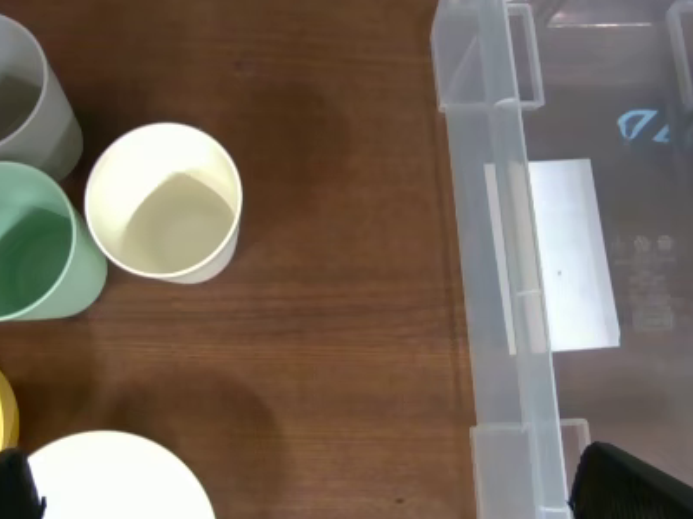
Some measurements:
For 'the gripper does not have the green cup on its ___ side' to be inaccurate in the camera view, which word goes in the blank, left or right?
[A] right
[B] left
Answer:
B
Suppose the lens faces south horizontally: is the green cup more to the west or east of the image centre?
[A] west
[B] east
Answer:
B
